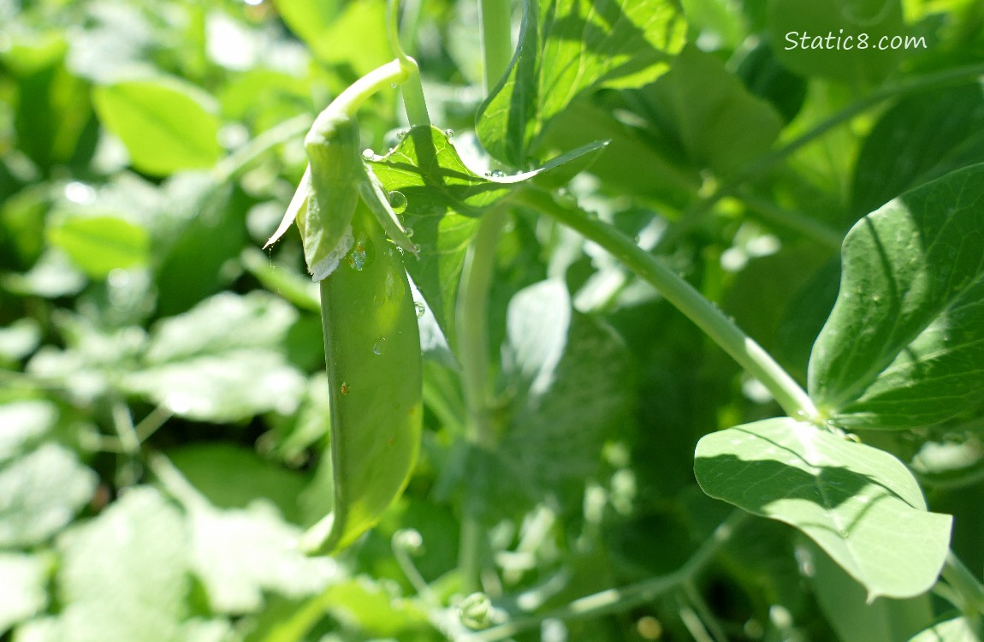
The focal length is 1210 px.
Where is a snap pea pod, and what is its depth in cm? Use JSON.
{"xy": [368, 383], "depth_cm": 16.9}
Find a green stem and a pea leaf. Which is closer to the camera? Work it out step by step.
Green stem: at (681, 300), depth ≈ 18.6 cm
Pea leaf: at (832, 500), depth ≈ 16.1 cm
Comparison: 16.1 < 18.6
Closer: pea leaf
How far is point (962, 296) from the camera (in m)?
0.18
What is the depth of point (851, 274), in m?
0.18
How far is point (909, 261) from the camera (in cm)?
17.8
